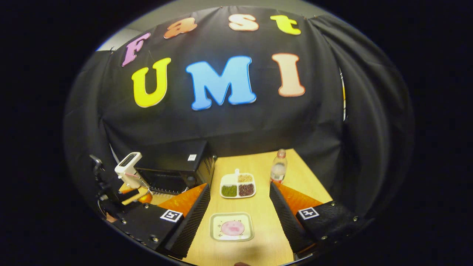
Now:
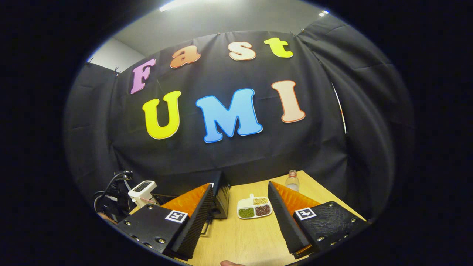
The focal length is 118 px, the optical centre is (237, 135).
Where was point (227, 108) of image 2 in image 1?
[220, 74]
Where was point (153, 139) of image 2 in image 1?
[139, 108]
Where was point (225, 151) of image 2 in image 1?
[212, 120]
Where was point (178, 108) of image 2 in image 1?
[166, 75]
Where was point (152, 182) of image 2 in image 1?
[138, 154]
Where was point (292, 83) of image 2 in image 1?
[295, 58]
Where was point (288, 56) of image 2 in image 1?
[295, 33]
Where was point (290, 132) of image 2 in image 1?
[285, 106]
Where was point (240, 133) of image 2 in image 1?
[230, 102]
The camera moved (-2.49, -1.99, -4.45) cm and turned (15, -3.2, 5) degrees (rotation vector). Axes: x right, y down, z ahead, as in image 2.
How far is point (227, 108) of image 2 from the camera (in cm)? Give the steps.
Same point in image 1: (220, 74)
Lens distortion: too large to triangulate
Depth by eye ≈ 59.1 cm
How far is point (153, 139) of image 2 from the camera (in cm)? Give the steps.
Same point in image 1: (139, 108)
Lens distortion: too large to triangulate
Depth by eye ≈ 59.7 cm
